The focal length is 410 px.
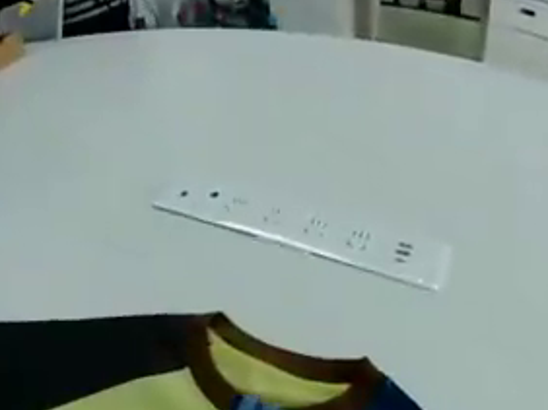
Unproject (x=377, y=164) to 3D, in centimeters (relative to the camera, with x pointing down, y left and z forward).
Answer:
(-4.8, -12.0, 46.5)

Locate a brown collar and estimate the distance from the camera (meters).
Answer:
(286, 393), 0.261 meters

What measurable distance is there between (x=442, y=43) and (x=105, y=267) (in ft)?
12.95

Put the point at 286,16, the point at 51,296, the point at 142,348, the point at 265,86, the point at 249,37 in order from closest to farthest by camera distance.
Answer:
the point at 142,348
the point at 51,296
the point at 265,86
the point at 249,37
the point at 286,16

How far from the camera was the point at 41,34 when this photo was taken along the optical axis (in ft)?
3.90

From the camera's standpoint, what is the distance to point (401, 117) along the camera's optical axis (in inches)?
21.61

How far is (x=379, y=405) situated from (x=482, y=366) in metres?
0.09

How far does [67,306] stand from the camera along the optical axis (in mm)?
328

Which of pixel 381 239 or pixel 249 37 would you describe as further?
pixel 249 37

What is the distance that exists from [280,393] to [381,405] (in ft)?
0.23

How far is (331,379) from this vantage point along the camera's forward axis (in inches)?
10.50

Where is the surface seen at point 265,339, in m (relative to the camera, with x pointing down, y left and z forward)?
(0.101, 0.005, 0.300)

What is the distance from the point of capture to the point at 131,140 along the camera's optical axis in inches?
21.28

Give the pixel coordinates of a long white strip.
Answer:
(306, 228)

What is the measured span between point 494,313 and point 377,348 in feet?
0.36

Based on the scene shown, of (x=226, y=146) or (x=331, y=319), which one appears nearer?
(x=331, y=319)

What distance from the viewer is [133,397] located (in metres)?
0.26

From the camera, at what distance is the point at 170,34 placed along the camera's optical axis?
954mm

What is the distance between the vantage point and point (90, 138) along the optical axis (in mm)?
562
